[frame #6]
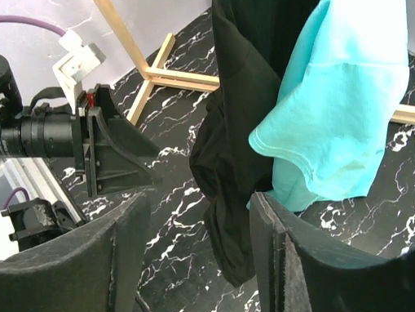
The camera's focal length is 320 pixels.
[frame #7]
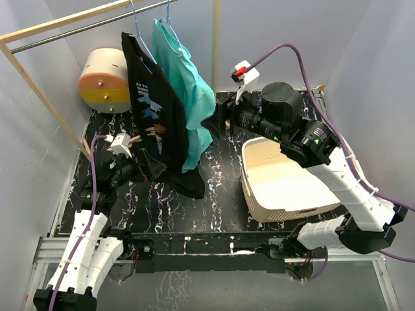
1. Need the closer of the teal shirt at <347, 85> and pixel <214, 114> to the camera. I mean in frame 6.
The teal shirt at <347, 85>.
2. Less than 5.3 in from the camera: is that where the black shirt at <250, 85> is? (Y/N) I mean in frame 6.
N.
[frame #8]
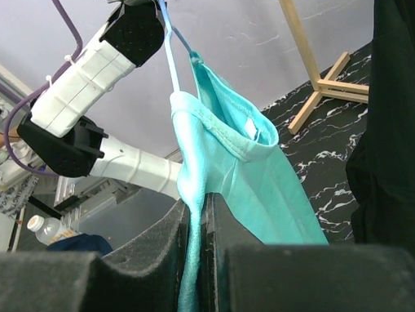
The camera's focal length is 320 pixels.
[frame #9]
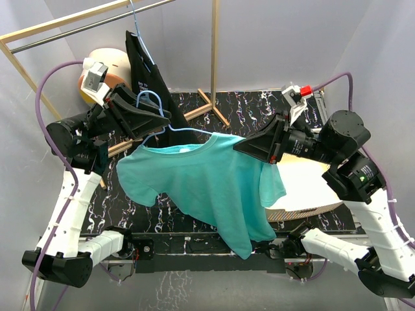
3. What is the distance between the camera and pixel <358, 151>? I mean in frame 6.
10.0 in.
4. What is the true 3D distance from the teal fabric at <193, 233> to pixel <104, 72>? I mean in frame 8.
14.5 in.
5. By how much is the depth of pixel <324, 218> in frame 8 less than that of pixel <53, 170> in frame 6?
4.5 in.
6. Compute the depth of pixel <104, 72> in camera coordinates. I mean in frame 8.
16.9 in.
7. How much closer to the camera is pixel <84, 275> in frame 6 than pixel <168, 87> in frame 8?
29.8 in.
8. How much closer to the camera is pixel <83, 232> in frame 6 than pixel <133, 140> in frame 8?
32.6 in.
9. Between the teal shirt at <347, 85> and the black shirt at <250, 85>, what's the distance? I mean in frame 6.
3.1 in.
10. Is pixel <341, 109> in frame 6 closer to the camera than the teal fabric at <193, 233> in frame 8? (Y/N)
N.
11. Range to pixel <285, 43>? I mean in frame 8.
32.6 in.
